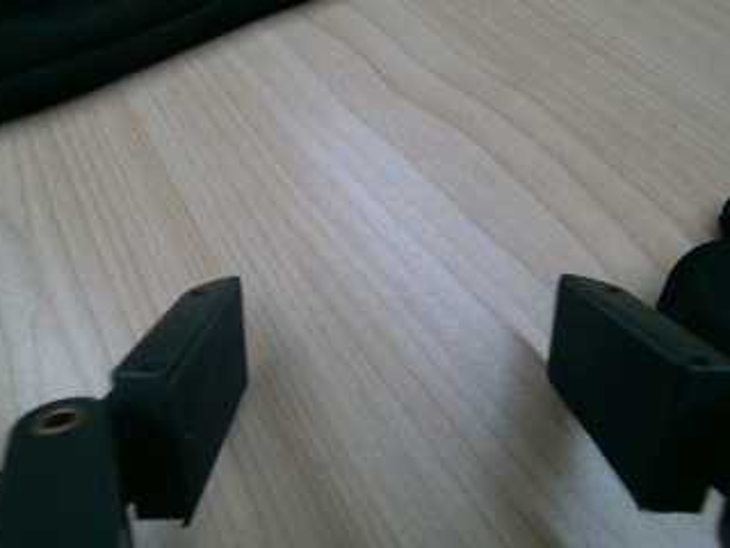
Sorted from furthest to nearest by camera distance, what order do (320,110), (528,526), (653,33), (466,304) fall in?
(653,33) → (320,110) → (466,304) → (528,526)

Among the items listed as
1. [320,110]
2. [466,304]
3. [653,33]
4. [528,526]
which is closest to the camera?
[528,526]

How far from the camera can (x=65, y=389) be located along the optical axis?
0.103m

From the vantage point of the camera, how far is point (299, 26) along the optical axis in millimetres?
163

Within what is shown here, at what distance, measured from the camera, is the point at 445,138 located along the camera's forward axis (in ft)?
0.461

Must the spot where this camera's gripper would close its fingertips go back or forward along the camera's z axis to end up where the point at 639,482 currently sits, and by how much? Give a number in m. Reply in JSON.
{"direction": "back", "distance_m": 0.045}

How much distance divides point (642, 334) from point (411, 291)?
5.6 centimetres

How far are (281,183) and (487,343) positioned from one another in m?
0.066

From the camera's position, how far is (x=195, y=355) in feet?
0.217

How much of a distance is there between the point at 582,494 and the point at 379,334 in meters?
0.051

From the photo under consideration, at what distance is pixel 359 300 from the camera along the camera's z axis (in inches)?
4.53

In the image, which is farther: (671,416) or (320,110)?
(320,110)

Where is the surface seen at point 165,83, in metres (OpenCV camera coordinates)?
(-0.060, -0.058, 0.148)

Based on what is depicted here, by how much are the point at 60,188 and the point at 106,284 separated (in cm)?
3.4

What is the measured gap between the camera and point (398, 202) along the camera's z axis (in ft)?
0.424

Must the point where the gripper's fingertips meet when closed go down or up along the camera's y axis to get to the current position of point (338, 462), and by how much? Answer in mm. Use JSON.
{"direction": "down", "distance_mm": 31}

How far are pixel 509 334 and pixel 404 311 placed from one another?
0.024 meters

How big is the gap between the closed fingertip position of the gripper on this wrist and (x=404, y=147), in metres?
0.049

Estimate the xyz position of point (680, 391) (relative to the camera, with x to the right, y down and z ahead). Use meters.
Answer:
(0.039, 0.014, 0.061)

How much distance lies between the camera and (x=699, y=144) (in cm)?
14.2

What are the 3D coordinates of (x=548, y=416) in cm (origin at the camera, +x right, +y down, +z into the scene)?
(3.8, 3.0, 10.3)

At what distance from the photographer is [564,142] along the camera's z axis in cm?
14.1

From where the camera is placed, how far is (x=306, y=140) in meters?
0.139

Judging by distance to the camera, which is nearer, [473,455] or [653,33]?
[473,455]

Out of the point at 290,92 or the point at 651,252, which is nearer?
the point at 651,252

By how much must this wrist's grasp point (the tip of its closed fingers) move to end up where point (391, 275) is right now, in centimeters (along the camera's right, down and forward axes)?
(-0.1, -0.6, 0.6)
